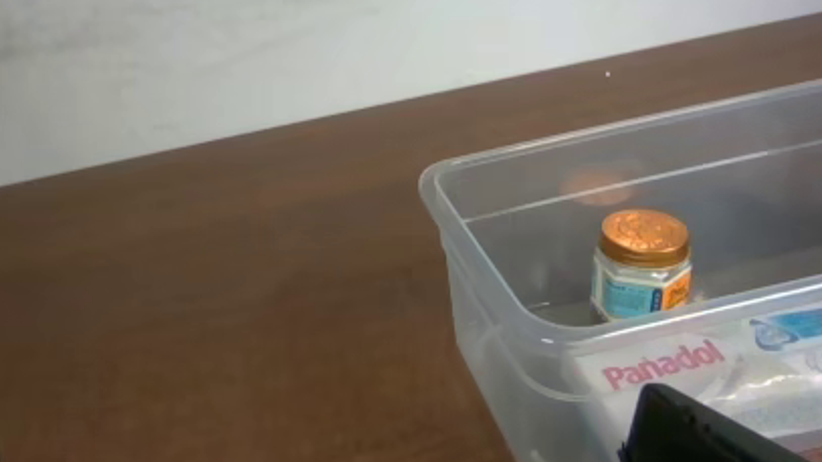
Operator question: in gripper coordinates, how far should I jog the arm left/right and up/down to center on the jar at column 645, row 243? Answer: 15.7 centimetres to the right, 8.7 centimetres down
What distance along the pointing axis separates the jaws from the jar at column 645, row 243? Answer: about 19.9 centimetres
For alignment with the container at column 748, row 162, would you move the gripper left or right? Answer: right
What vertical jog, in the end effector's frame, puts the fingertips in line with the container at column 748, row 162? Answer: 6.2 centimetres down
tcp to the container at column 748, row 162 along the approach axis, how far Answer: about 23.6 centimetres
